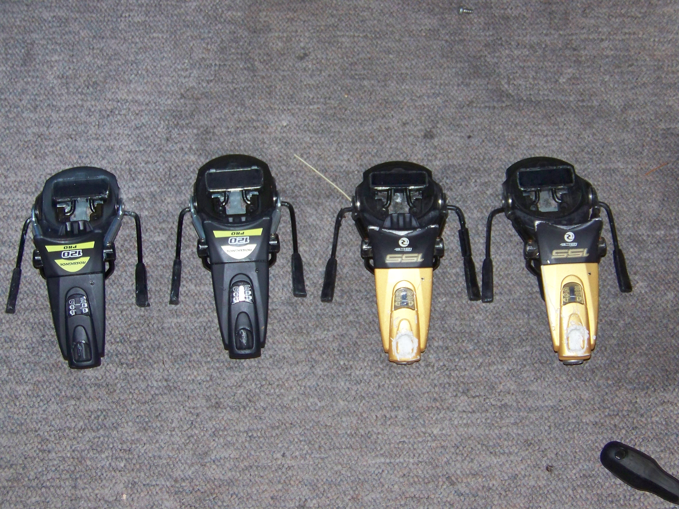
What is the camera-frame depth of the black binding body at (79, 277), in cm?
138.4
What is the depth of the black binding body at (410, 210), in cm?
140.2
